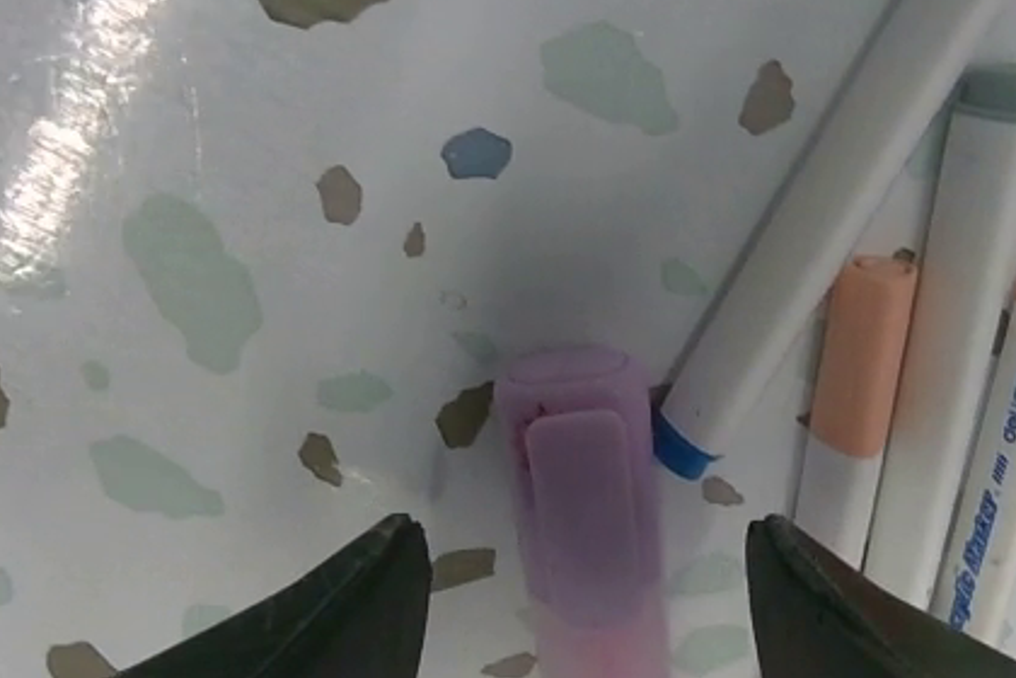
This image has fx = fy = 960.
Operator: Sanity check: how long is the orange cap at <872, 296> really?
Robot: 1.3 inches.
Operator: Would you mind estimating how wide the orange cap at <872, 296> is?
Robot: 0.5 inches.
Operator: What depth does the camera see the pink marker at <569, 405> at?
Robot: 5.6 inches.
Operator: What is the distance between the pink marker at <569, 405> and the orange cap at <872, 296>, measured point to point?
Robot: 1.9 inches.
